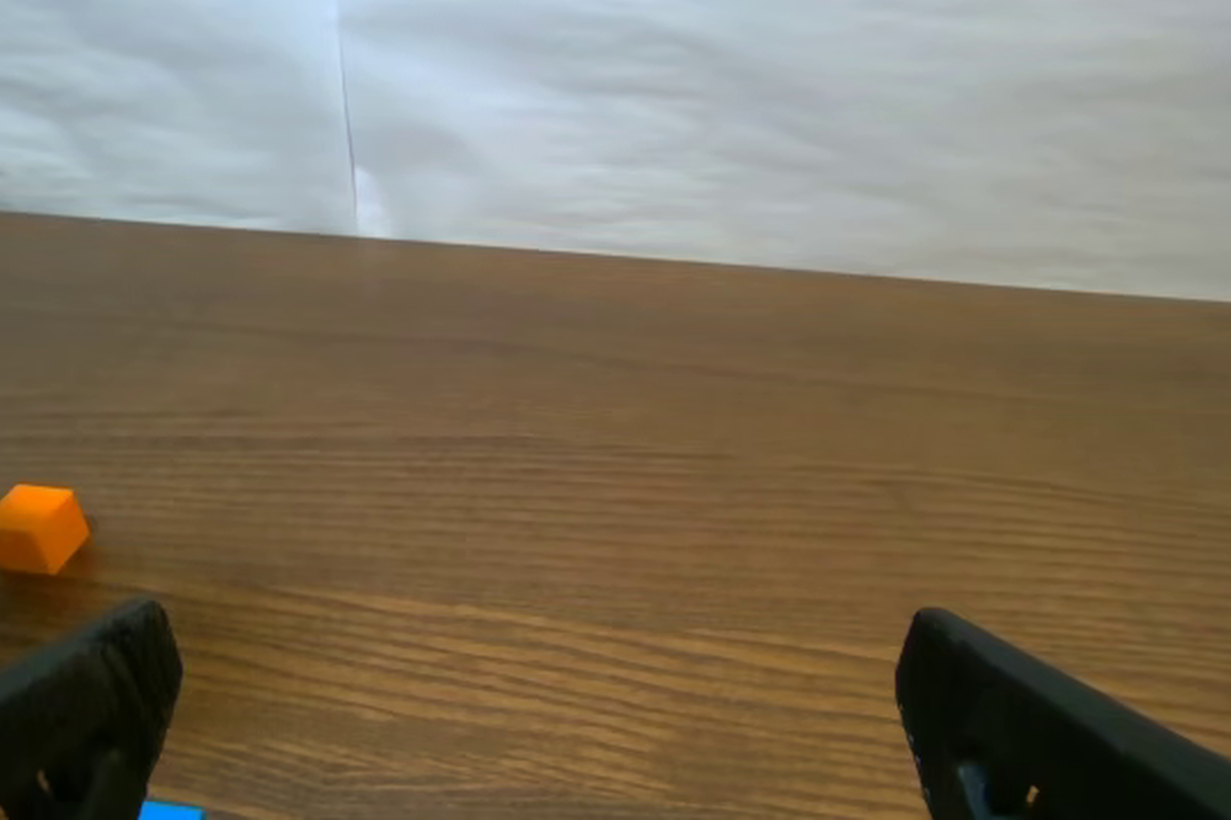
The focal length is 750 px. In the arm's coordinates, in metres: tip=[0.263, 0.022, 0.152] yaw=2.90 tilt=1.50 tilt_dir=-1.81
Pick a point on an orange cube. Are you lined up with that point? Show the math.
Orange cube: at (33, 524)
Where the gripper would land if it went straight down: below the image
Offset right in the image: about -0.210 m
Offset up in the image: about 0.168 m
Image right, in the arm's axes = (cos(yaw), sin(yaw)) = (cos(2.90), sin(2.90)) = (-0.971, 0.239)
Image up, in the arm's axes = (-sin(yaw), cos(yaw)) = (-0.239, -0.971)
Move = offset right * image right + offset up * image up = -0.210 * (-0.971, 0.239) + 0.168 * (-0.239, -0.971) = (0.164, -0.213) m
New position = tip + move = (0.263, 0.022) + (0.164, -0.213) = (0.427, -0.191) m
Distance to move = sqrt(0.164^2 + (-0.213)^2) = 0.269 m
Lined up (within 0.02 m)? 0.269 >= 0.02, so no
